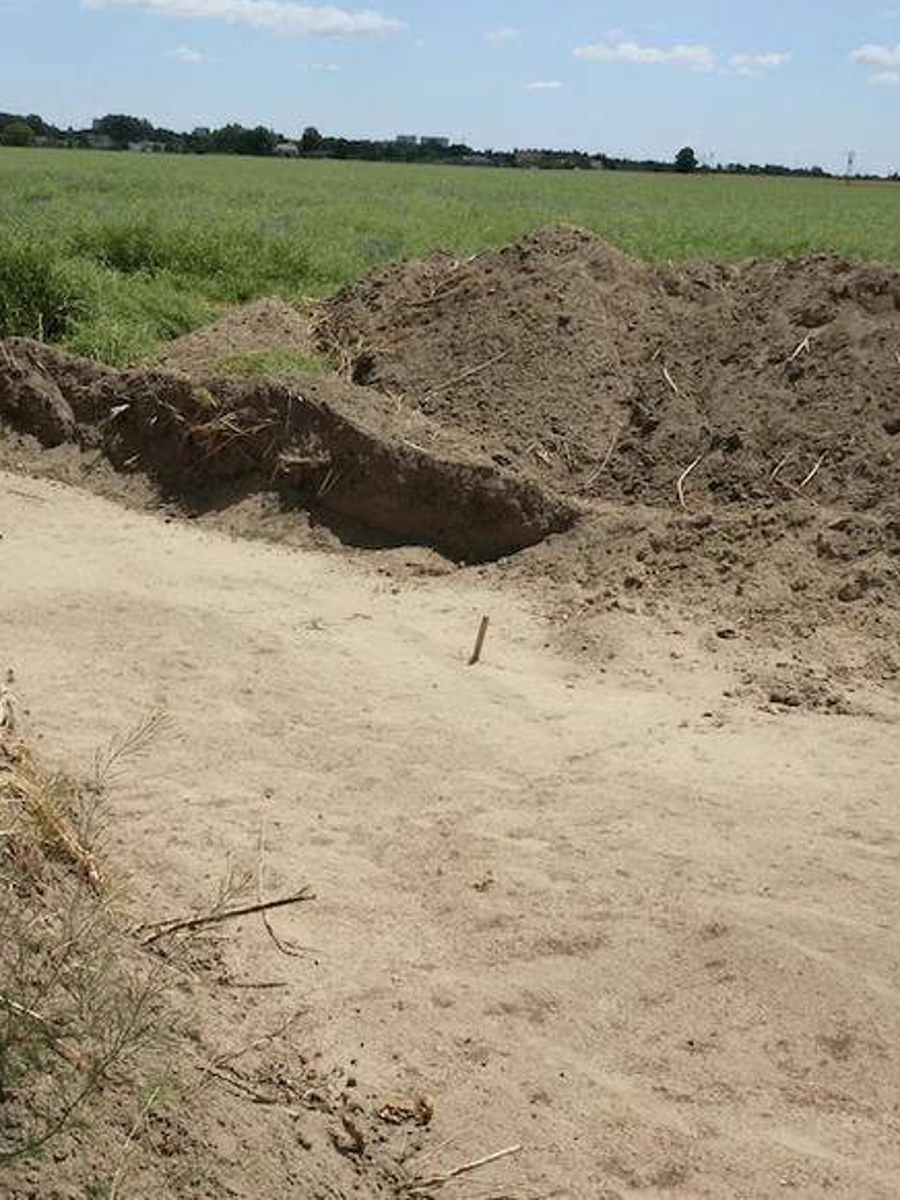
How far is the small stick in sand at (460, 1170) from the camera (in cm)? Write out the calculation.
Endpoints: (403, 1191), (517, 1153)
Actual size ≈ 26.3 cm
Size in pixels = sqrt((517 - 403)^2 + (1191 - 1153)^2) = 120 px
Focal length ≈ 1460 px
Distance = focal length * actual size / size in pixels = 1460 * 26.3 / 120 = 320.0 cm
